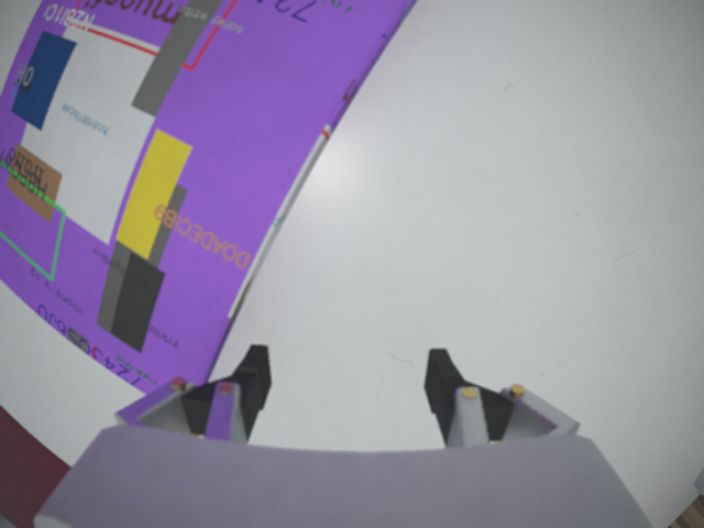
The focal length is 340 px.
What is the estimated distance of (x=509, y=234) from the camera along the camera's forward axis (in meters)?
0.114

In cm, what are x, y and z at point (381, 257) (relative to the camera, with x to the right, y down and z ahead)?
(1.0, -0.2, 11.5)

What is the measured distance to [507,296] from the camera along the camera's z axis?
12.0cm

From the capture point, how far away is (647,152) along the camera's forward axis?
0.106 meters

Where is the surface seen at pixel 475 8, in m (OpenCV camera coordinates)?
(0.044, -0.092, 0.093)

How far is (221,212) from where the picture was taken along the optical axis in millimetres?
90

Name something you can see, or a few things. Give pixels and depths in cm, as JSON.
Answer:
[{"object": "book", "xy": [167, 162], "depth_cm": 8.6}]

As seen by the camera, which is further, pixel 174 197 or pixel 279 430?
pixel 279 430

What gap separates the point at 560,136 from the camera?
0.105 metres

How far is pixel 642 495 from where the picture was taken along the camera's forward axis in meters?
0.177

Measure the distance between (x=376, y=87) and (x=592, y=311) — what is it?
127mm

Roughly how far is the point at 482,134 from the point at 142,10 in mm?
121

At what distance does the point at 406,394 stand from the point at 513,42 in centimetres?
14.2

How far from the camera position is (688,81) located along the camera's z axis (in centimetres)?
9.5

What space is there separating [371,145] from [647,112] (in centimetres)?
12.9

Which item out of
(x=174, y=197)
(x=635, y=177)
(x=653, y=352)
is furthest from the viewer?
(x=653, y=352)

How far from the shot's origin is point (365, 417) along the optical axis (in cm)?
13.2

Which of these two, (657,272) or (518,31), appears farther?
(657,272)
